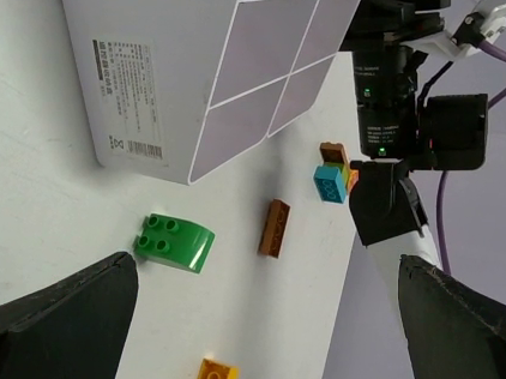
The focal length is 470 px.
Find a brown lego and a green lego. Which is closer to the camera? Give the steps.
Brown lego: pixel (276, 220), depth ≈ 53.0 cm
Green lego: pixel (173, 242), depth ≈ 33.4 cm
Depths: 33.4 < 53.0
Answer: green lego
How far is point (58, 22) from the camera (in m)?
0.253
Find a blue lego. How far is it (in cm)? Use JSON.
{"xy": [330, 182], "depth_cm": 65.2}
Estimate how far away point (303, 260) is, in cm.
67.1
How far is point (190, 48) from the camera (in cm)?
22.4
